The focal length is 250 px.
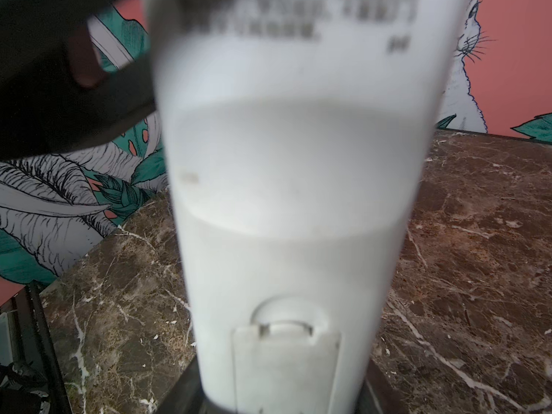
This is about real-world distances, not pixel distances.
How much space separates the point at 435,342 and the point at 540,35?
429mm

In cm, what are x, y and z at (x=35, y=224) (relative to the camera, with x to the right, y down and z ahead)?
(-51.3, 3.6, 53.2)

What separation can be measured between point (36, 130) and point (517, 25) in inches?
22.08

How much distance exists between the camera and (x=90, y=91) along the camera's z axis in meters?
0.066

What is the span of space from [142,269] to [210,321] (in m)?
0.489

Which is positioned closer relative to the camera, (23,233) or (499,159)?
(499,159)

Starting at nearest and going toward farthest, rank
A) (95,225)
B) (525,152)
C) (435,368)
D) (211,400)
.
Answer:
(211,400), (435,368), (525,152), (95,225)

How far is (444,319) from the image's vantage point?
10.90 inches

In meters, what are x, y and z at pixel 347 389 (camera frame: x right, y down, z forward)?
(0.018, 0.043, 0.061)

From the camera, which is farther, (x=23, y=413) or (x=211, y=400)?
(x=23, y=413)

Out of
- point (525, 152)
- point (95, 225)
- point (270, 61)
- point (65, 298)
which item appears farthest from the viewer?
point (95, 225)

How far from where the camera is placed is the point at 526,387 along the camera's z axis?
223mm

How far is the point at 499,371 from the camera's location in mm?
236

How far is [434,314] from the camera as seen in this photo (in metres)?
0.283

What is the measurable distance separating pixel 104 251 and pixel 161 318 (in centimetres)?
26.1

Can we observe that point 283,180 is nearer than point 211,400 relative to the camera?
Yes

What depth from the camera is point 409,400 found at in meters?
0.063

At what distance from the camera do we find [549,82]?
38.0cm

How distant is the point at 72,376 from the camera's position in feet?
1.210

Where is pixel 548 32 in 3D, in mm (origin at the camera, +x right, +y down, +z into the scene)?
(381, -228, 354)

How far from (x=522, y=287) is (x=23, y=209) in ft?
2.745

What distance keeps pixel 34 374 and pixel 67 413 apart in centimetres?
10.8

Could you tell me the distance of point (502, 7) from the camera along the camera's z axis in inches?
14.49
